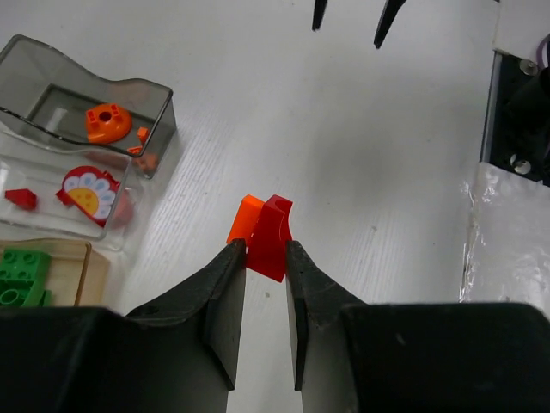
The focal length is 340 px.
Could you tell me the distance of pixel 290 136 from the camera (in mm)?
405

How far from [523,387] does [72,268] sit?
0.368 m

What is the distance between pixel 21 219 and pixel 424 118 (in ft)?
1.588

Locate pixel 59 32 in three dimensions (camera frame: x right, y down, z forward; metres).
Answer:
(-0.262, -0.215, 0.401)

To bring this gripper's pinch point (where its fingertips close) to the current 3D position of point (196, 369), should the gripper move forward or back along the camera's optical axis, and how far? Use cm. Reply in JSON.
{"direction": "back", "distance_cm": 8.0}

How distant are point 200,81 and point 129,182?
163 mm

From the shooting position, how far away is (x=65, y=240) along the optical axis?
0.272 metres

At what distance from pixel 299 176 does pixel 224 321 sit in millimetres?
302

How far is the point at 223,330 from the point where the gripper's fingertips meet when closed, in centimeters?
5.5

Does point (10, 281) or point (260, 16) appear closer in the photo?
point (10, 281)

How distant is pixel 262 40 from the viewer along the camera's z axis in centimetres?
44.4

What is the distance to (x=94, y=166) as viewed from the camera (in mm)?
331

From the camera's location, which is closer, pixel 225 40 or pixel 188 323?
pixel 188 323

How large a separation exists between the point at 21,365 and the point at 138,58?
1.479 feet

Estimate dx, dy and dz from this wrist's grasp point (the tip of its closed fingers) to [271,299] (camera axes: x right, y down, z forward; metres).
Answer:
(0.000, 0.074, 0.193)

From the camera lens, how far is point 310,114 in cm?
42.0

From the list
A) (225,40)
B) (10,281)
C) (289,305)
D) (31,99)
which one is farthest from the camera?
(225,40)

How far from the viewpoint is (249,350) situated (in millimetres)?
325

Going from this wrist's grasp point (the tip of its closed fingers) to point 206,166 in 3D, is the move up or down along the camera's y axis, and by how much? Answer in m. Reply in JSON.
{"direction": "up", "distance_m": 0.066}

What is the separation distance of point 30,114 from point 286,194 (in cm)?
29.2

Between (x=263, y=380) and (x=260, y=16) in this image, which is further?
(x=260, y=16)

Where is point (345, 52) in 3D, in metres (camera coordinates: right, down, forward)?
(0.094, -0.218, 0.460)

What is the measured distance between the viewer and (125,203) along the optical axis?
12.85 inches

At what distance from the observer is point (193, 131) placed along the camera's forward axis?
38.8 centimetres

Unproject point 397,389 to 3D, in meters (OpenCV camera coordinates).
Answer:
(0.010, 0.015, 0.029)

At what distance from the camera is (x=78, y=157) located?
14.03 inches

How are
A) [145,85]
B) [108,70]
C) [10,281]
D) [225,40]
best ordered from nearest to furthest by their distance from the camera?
[10,281], [145,85], [108,70], [225,40]
